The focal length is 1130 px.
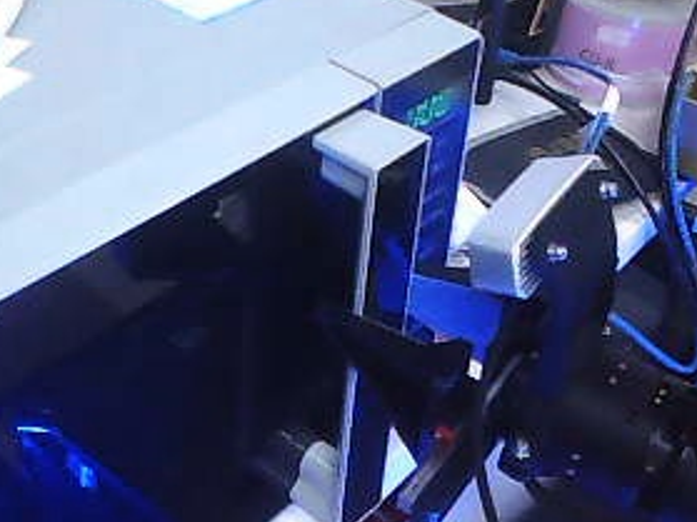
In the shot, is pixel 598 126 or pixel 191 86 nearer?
pixel 191 86

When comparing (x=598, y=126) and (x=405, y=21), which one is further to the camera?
(x=598, y=126)

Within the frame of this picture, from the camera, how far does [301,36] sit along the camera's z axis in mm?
513

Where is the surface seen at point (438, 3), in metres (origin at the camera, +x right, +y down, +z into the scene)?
(0.080, -0.227, 0.998)

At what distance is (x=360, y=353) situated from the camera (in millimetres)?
488

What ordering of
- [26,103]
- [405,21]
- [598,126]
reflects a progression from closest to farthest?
1. [26,103]
2. [405,21]
3. [598,126]

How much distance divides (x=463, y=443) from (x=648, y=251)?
0.517 meters

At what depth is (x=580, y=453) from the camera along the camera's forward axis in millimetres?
448

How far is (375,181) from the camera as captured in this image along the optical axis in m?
0.447

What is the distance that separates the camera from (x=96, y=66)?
47.7 cm

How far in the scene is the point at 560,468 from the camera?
0.456 metres

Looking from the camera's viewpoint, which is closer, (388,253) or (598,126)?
(388,253)

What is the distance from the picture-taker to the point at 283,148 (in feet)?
1.480

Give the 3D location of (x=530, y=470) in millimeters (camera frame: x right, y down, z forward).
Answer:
(71, 82, 463)

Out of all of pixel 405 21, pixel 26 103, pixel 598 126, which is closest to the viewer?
pixel 26 103

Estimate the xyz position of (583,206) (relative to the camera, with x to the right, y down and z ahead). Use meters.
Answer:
(0.086, -0.021, 0.428)

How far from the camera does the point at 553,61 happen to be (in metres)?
0.951

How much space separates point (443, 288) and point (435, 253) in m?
0.089

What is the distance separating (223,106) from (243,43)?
54 millimetres

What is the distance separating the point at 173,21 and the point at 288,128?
100 millimetres

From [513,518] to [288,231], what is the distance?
0.549 m

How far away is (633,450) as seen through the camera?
0.440 metres

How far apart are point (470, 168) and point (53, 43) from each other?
406mm
